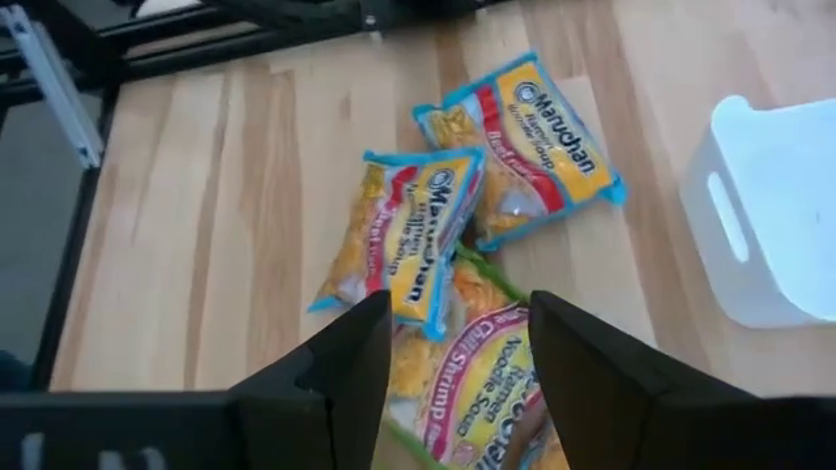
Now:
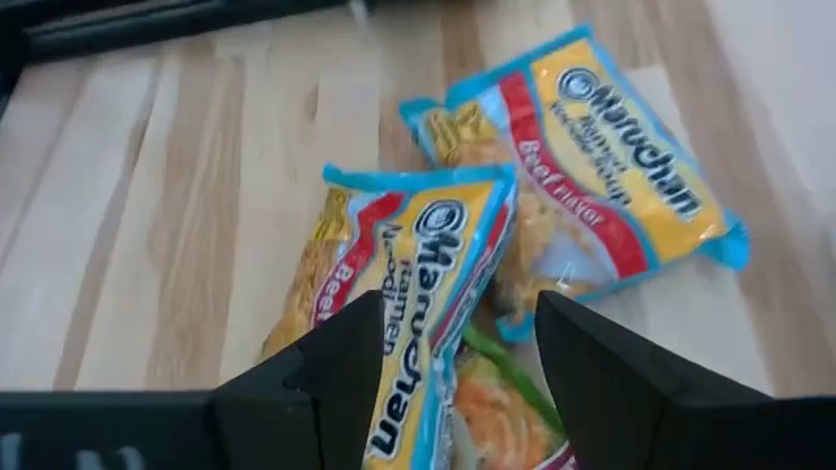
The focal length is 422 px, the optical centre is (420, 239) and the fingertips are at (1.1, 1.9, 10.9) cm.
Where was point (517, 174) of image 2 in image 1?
[486, 152]
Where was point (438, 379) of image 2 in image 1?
[442, 265]
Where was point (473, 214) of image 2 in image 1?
[459, 176]
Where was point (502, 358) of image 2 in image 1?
[479, 261]
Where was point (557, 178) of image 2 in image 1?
[510, 153]
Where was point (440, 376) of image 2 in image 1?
[444, 264]
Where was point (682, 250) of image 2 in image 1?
[585, 195]
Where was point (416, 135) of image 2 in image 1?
[422, 128]
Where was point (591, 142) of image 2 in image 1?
[532, 131]
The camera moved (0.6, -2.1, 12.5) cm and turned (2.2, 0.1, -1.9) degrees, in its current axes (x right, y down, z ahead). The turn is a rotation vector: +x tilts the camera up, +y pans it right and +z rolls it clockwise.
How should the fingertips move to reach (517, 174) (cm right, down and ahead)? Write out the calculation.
In image 1: (486, 152)
Lens distortion: small
Corrected for the turn = (486, 152) rotated by (-2.2, -0.1, 1.9) degrees = (487, 171)
Parallax in x = 487 - 517 = -30 px
Pixels from centre = 487 - 420 = 67 px
Depth = (focal length * move right - pixels from centre * move ahead) / parallax = (422 * 0.6 - 67 * 12.5) / (-30) = (253.2 - 837.5) / (-30) = -584.3 / (-30) = 19.5 cm
Right of the camera = (x - centre x) * depth / focal length = (517 - 420) * 19.5 / 422 = 4.5 cm
Down from the camera = (y - centre y) * depth / focal length = (174 - 239) * 19.5 / 422 = -3.0 cm
Offset = (right, down, depth) - fingertips = (4.5, -3.0, 19.5) - (1.1, 1.9, 10.9) = (3.4, -4.9, 8.6) cm
Is that point where the fingertips would close? no
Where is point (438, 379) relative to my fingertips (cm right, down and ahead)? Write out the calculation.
In image 1: (442, 265)
Lens distortion: small
Corrected for the turn = (442, 265) rotated by (-2.2, -0.1, 1.9) degrees = (440, 282)
Parallax in y = 282 - 379 = -97 px
Pixels from centre = 282 - 239 = 43 px
Depth = (focal length * move down - pixels from centre * move ahead) / parallax = (422 * (-2.1) - 43 * 12.5) / (-97) = (-886.2 - 537.5) / (-97) = -1423.7 / (-97) = 14.7 cm
Right of the camera = (x - centre x) * depth / focal length = (438 - 420) * 14.7 / 422 = 0.6 cm
Down from the camera = (y - centre y) * depth / focal length = (379 - 239) * 14.7 / 422 = 4.9 cm
Offset = (right, down, depth) - fingertips = (0.6, 4.9, 14.7) - (1.1, 1.9, 10.9) = (-0.5, 3.0, 3.8) cm
Is that point where the fingertips would close? no
